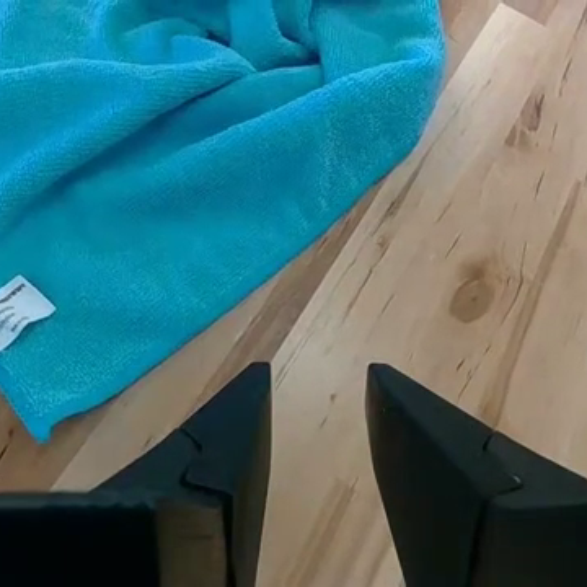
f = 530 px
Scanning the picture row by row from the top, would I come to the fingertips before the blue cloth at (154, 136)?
No.
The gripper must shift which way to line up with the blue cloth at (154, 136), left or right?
left
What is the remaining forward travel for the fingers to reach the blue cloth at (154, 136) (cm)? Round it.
Approximately 16 cm.
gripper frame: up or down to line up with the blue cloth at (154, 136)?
Up.
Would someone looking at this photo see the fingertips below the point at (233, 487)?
No.
